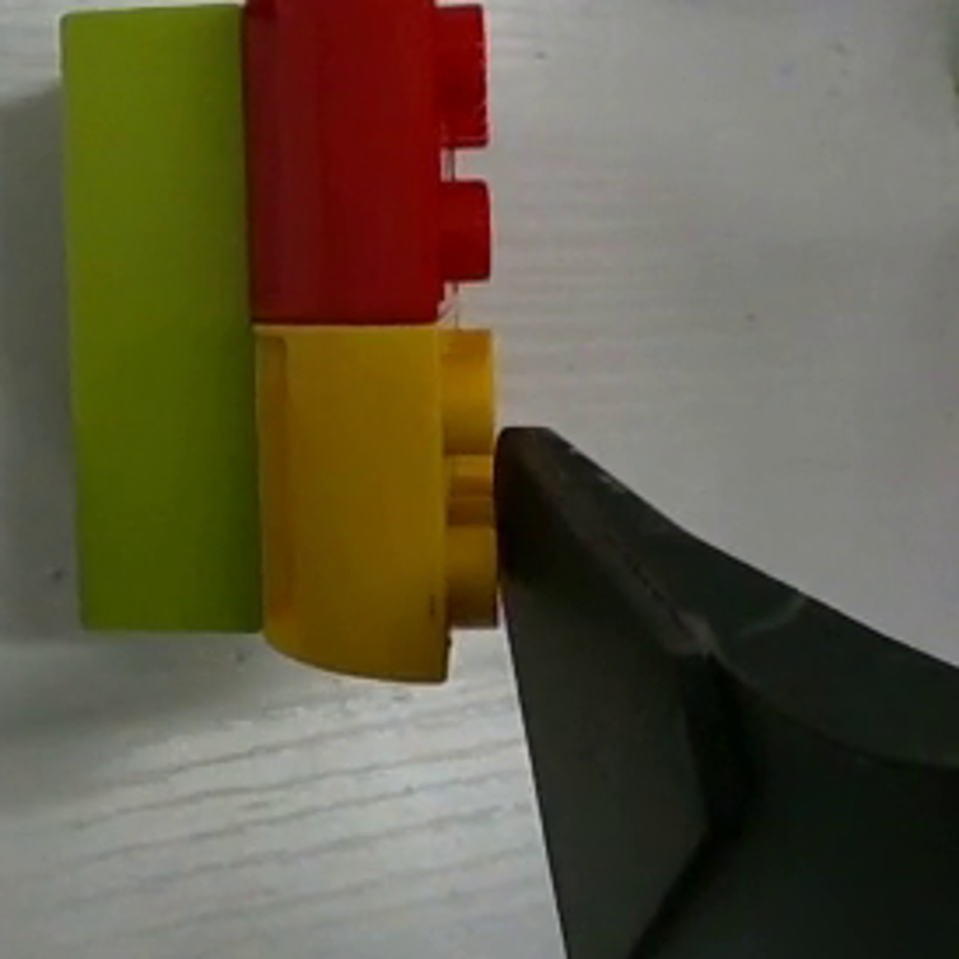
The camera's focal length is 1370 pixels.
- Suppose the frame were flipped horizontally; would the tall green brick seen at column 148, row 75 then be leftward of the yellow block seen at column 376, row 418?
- no
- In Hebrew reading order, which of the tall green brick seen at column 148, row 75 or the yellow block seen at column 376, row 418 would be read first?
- the yellow block
